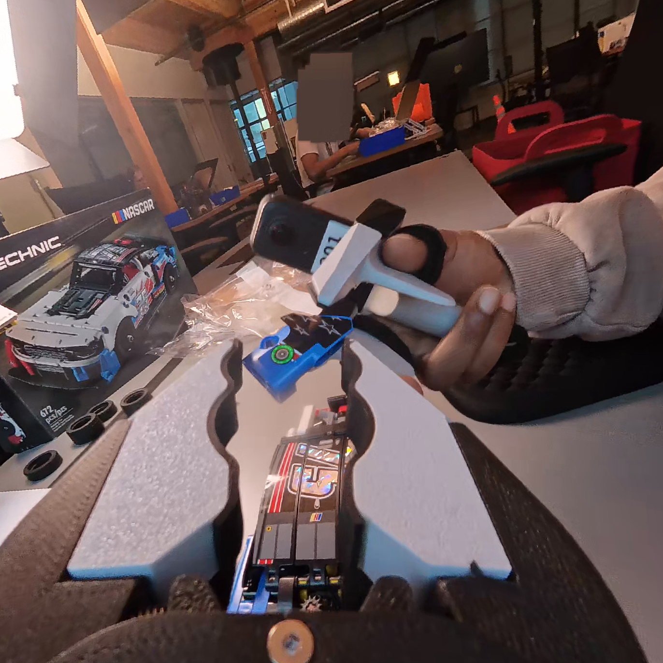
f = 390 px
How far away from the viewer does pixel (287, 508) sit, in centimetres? About 20.6 centimetres.
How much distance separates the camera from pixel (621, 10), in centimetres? About 562.7 centimetres.
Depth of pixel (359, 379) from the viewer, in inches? About 4.3 inches.
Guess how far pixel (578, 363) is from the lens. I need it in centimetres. About 32.9 centimetres.
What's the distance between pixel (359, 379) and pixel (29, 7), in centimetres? About 65.0 centimetres.
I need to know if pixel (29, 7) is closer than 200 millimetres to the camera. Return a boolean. False
